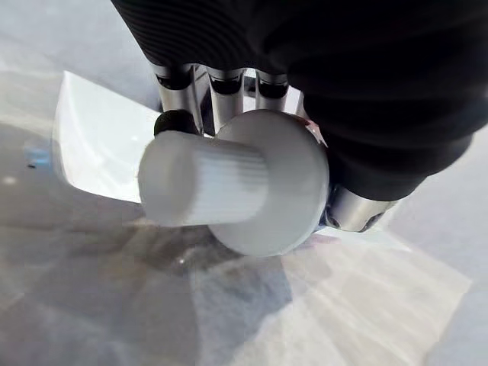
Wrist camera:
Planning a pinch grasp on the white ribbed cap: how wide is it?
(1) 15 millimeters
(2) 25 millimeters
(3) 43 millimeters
2
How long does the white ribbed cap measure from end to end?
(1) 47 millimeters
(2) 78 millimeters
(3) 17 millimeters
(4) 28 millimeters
1
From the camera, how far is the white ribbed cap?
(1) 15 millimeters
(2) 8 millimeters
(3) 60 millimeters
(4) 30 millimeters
3
